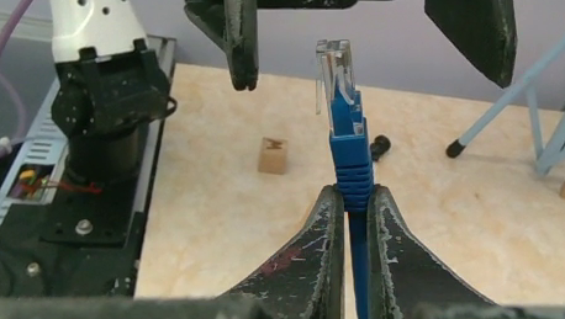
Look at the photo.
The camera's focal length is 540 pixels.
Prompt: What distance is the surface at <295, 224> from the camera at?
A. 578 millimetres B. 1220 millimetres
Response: A

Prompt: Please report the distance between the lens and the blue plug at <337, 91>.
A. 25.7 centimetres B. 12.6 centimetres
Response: B

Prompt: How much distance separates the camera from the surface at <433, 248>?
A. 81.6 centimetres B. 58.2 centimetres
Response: B

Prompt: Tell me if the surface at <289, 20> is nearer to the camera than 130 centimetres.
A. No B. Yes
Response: B

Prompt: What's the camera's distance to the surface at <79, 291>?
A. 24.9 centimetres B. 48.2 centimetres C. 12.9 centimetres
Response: B

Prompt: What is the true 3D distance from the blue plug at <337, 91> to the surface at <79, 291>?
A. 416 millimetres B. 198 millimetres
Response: A

